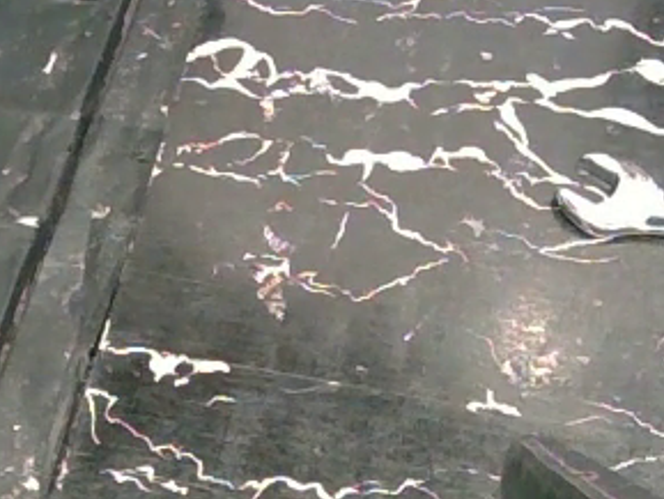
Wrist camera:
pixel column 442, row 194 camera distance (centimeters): 37.0
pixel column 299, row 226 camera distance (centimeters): 36.1
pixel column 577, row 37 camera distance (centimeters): 41.3
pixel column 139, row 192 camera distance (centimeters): 37.8
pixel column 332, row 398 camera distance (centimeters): 32.4
